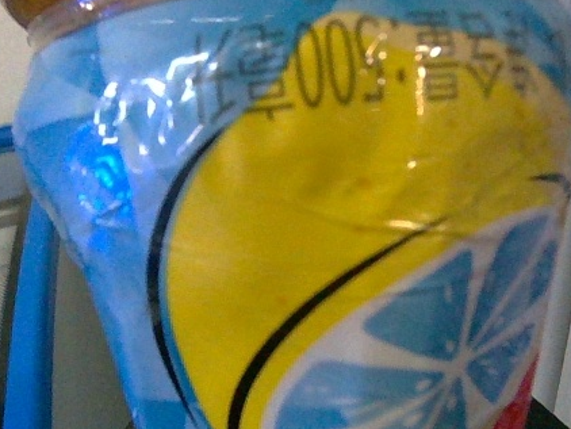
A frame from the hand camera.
The camera sees the spot at 391,310 at a depth of 65 mm.
The spot at 332,386 appears at a camera distance of 64 mm.
The depth of the spot at 307,324 is 65 mm.
The actual distance between the spot at 288,196 and the spot at 399,355 is close to 23 mm.
